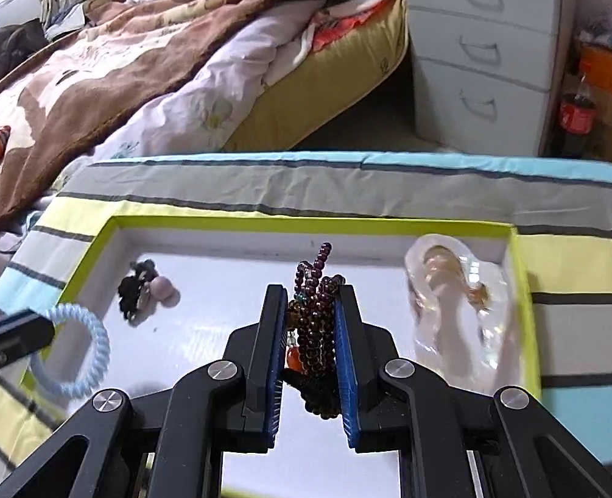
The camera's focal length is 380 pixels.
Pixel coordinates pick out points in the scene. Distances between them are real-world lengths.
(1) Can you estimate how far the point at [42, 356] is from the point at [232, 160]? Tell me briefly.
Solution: About 0.226 m apart.
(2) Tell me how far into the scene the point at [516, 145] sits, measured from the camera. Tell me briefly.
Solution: It's 0.833 m away.
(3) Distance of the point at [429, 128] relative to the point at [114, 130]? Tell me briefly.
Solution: Estimated: 0.834 m.
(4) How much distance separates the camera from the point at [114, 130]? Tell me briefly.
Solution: I'd say 0.540 m.
